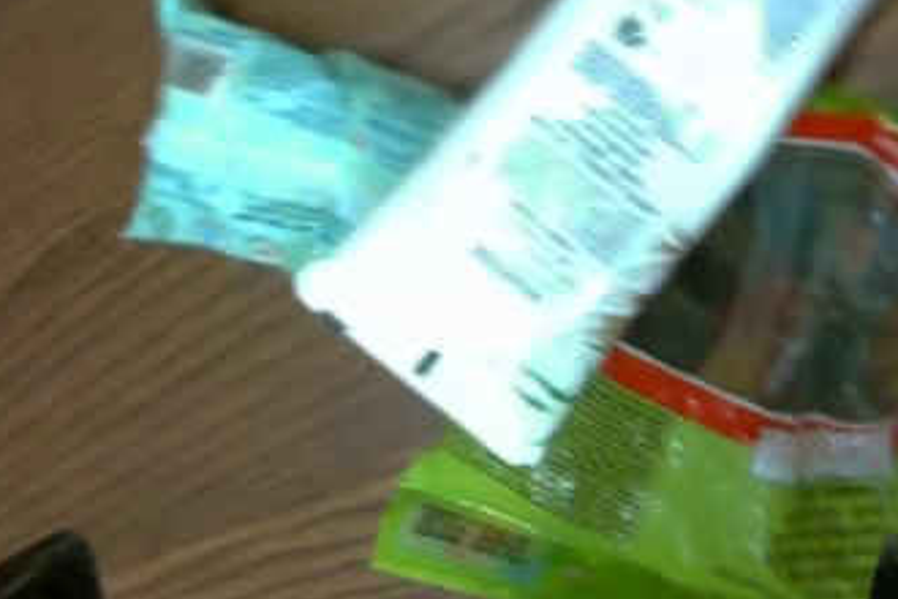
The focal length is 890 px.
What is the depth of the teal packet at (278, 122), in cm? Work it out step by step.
Real size ≈ 6.3 cm
Edges: (228, 250), (307, 53)
Size in pixels = √((307 - 228)² + (250 - 53)²) = 212 px
Depth = focal length · real size / size in pixels = 890 · 6.3 / 212 = 26.4 cm
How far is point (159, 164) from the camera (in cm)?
26.1
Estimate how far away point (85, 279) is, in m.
0.316
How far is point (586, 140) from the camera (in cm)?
20.8
